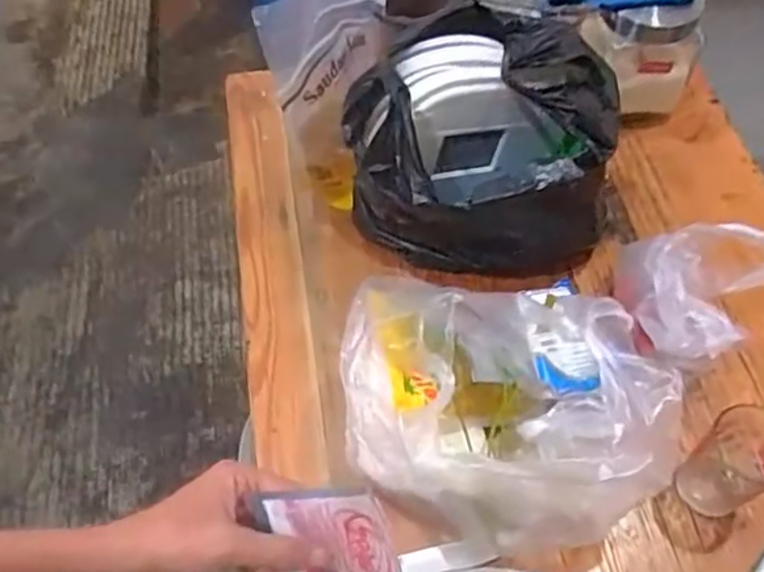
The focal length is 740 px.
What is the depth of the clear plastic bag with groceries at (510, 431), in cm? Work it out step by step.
Opposite edges: (345, 409), (683, 409)
Real size ≈ 26.6 cm
Size in pixels = 683 - 345 = 338 px
Depth = focal length * real size / size in pixels = 740 * 26.6 / 338 = 58.2 cm
